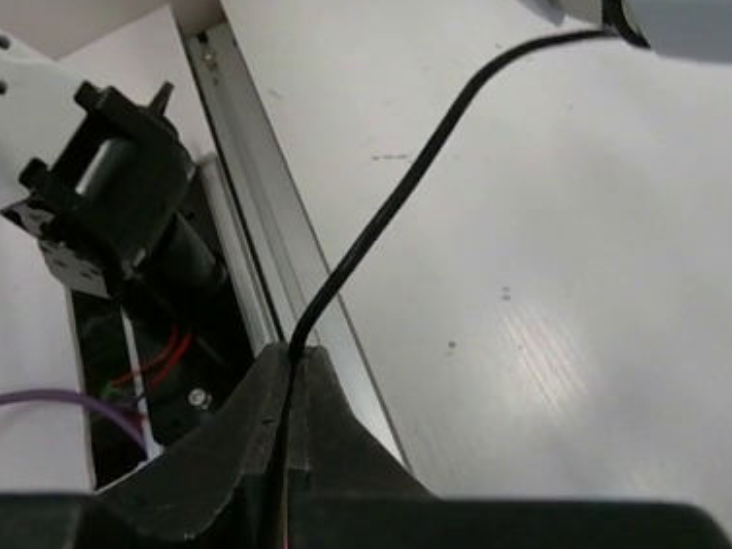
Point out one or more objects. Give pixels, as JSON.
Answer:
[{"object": "thin black cable", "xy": [445, 136]}]

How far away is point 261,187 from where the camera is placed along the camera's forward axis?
514mm

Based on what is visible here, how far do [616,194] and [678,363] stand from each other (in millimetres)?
104

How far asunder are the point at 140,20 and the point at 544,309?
437 millimetres

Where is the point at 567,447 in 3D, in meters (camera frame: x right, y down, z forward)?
(0.094, 0.081, 0.364)

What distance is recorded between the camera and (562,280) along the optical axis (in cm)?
40.9

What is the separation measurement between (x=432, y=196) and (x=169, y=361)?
184mm

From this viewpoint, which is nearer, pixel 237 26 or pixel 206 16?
pixel 237 26

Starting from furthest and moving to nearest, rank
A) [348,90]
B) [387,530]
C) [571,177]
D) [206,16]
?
[206,16], [348,90], [571,177], [387,530]

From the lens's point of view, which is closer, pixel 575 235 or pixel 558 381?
pixel 558 381

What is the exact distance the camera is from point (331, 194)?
1.594 feet

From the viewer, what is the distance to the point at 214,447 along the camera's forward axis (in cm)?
9.2

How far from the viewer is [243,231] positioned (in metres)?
0.50

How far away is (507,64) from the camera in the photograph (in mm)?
498

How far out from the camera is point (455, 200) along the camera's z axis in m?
0.46

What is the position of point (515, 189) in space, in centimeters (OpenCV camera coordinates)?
(8.6, -5.0, 44.8)

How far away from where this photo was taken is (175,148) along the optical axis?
376 mm

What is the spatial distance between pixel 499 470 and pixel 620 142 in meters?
0.20
